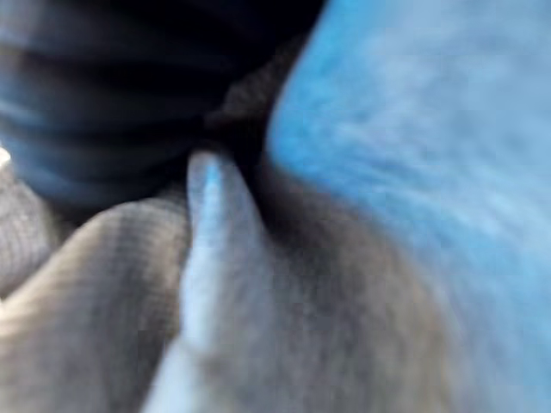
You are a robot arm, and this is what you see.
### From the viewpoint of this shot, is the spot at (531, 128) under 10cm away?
Yes

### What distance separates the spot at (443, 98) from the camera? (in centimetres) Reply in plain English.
It's about 6.4cm away.

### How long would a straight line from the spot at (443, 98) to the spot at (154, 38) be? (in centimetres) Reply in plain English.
About 6.5cm.

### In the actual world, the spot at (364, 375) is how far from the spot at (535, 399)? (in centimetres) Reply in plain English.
The distance is about 2.8cm.

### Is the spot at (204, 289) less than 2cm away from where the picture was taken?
No

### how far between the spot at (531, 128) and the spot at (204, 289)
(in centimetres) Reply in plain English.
It's about 7.2cm.

